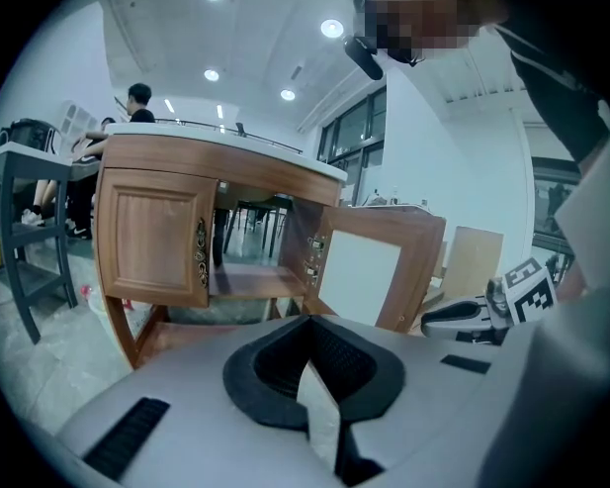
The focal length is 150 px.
Depth of the spot at (x=268, y=157) from the viewer? Reply in plain English.
Close to 29.1 centimeters.
What depth would a depth sensor at the camera report for the spot at (x=214, y=139)? Reply in plain English.
23.5 centimeters, roughly.
please estimate depth for the spot at (x=206, y=116)
Reply in plain English.
Roughly 373.8 centimeters.
